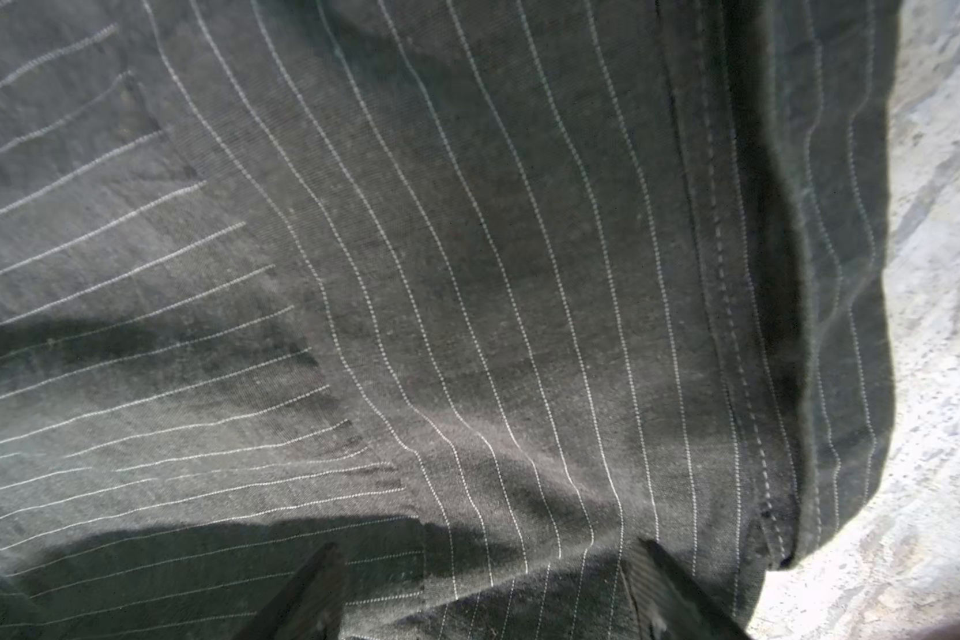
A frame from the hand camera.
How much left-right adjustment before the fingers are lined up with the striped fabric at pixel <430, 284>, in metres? Something like 0.012 metres to the left.
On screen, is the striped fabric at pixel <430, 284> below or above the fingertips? In the shot, the striped fabric at pixel <430, 284> is above the fingertips.
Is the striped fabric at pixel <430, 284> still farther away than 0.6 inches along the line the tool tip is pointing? yep
